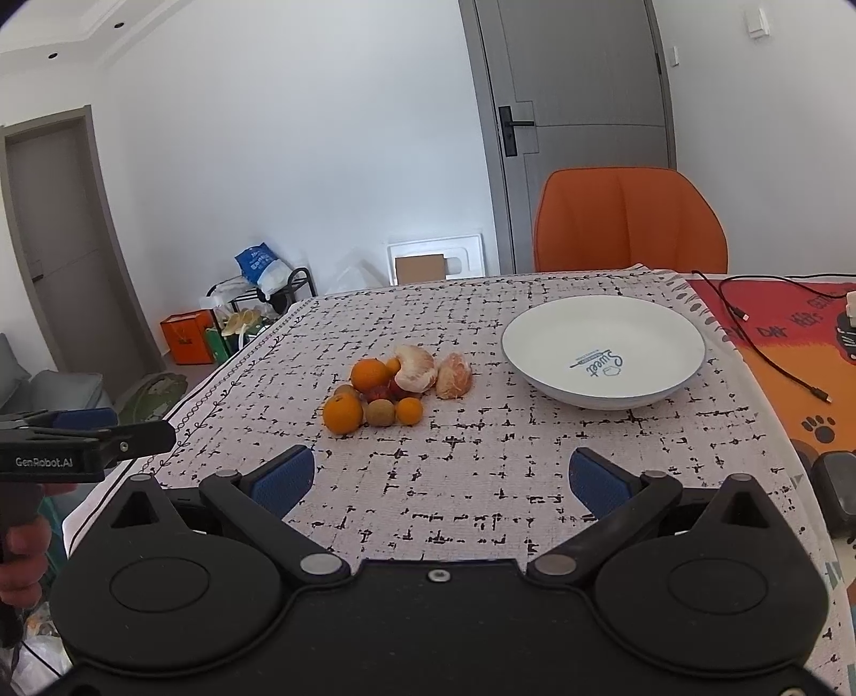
1. Which edge of the photo, right or left, is the white plate at <593, 351> nearer to?
right
2. If the robot was trying to centre the white plate at <593, 351>, did its aim overshoot to the left?
yes
